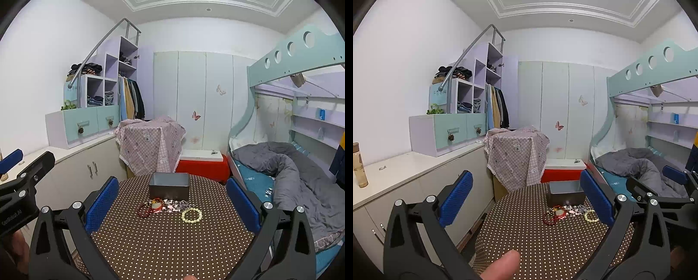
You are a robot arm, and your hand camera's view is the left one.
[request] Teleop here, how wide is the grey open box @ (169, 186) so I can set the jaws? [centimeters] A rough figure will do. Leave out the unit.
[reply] 14
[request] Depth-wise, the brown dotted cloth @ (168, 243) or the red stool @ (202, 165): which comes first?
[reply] brown dotted cloth
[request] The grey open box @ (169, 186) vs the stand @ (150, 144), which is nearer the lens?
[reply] grey open box
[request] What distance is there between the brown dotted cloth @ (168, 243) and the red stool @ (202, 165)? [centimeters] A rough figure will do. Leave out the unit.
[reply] 140
